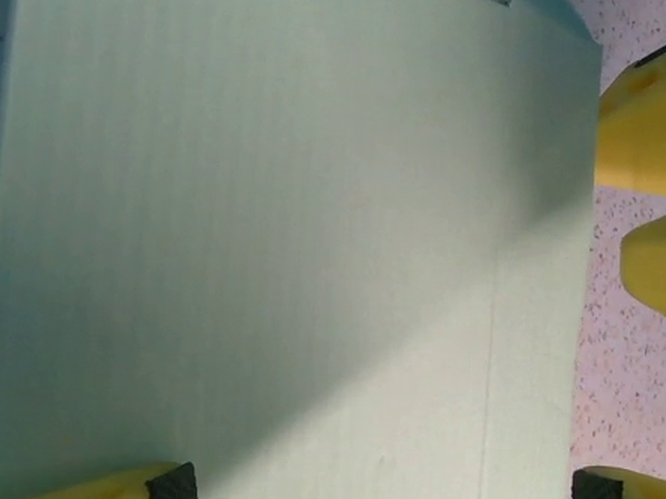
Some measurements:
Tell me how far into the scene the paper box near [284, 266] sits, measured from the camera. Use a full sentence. Looking through the camera, the paper box near [284, 266] is about 4.4 in away.
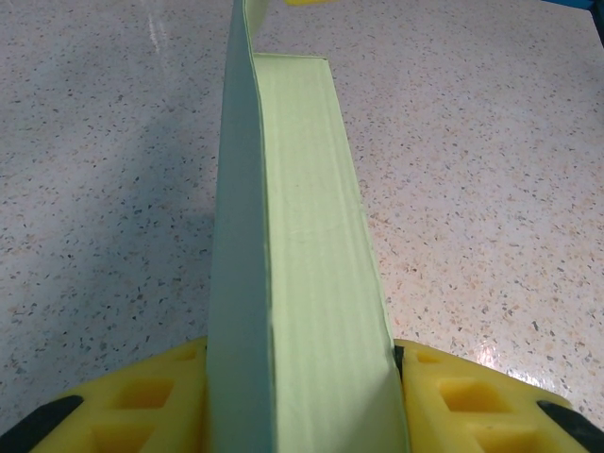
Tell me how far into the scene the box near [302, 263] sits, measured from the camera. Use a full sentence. Looking through the camera, the box near [302, 263] is about 3.4 in away.
